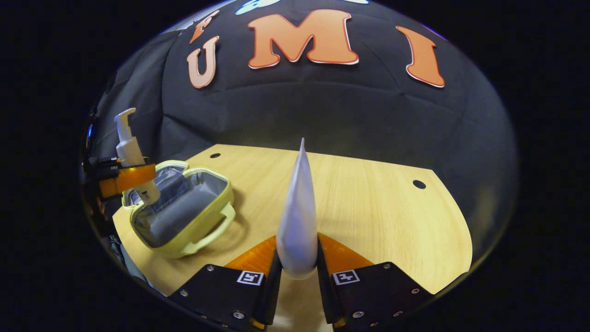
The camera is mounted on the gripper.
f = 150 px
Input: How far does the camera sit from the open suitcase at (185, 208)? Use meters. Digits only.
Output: 0.310
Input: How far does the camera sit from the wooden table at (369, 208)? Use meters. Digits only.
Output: 0.315
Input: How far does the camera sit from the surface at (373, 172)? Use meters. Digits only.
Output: 0.446
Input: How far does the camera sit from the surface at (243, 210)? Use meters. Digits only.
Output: 0.329
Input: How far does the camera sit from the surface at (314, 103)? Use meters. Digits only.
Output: 0.431
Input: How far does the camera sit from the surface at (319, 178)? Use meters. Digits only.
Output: 0.436
